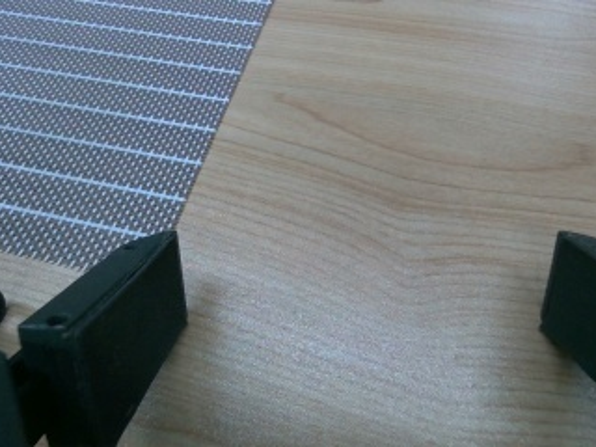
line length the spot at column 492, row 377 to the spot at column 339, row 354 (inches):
1.4
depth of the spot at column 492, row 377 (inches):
3.5
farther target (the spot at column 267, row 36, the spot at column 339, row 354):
spot at column 267, row 36
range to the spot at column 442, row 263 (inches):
4.1
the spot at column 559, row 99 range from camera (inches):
5.0
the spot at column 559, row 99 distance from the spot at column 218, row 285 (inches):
4.8
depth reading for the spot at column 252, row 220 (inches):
4.4
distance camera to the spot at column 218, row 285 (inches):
4.1
